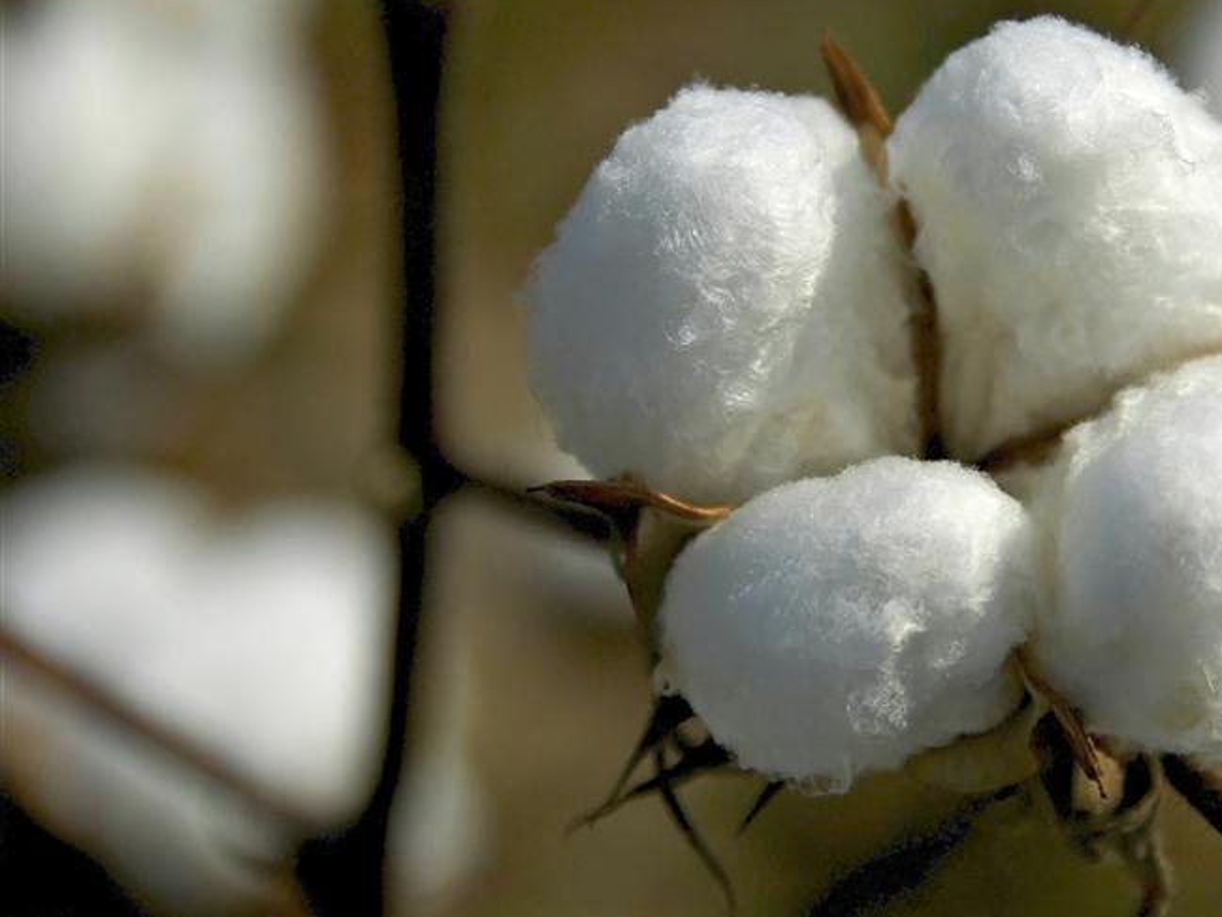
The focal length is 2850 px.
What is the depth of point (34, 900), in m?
0.35
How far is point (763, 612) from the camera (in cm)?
23.0
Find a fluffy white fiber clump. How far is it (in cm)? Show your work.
Position in the image: (1074, 223)
Edges: (1066, 23), (1074, 417)
Size in pixels = √((1074 - 1066)² + (417 - 23)²) = 394 px
Physical size ≈ 3.3 cm
Distance from the camera = focal length × physical size / size in pixels = 2850 × 3.3 / 394 = 23.9 cm
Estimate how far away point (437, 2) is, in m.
0.28
